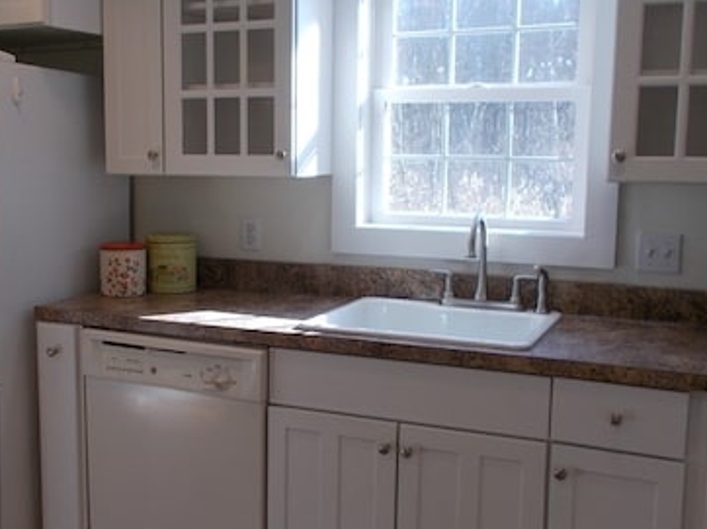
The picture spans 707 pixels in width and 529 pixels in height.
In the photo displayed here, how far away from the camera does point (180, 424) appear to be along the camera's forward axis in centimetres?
253

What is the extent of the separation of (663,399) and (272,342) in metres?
0.96

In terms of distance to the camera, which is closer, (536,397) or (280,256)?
(536,397)

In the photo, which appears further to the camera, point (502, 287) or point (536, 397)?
point (502, 287)

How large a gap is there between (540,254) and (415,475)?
2.65 feet

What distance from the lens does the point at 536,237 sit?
8.94 feet

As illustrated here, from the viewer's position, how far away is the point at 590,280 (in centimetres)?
269

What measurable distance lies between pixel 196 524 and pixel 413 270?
3.33ft

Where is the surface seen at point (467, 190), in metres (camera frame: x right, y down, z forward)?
(0.36, -0.24, 2.90)

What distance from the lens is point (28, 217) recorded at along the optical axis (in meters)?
2.66

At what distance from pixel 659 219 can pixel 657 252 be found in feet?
0.31

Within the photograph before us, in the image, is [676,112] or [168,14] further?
[168,14]

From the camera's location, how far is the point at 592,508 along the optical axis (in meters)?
2.16

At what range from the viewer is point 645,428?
2091 millimetres

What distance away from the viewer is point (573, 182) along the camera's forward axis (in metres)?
2.77

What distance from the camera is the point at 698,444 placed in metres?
2.07

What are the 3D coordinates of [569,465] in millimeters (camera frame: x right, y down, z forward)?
(498, 469, 2155)

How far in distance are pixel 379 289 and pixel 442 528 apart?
0.85 meters

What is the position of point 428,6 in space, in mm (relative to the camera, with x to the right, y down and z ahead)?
(233, -813, 2875)

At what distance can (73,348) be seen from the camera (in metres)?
2.64

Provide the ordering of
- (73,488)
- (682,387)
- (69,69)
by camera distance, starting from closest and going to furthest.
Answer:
(682,387) < (73,488) < (69,69)

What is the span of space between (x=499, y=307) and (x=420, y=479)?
62 cm

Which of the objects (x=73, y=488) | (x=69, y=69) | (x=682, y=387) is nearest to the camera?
(x=682, y=387)
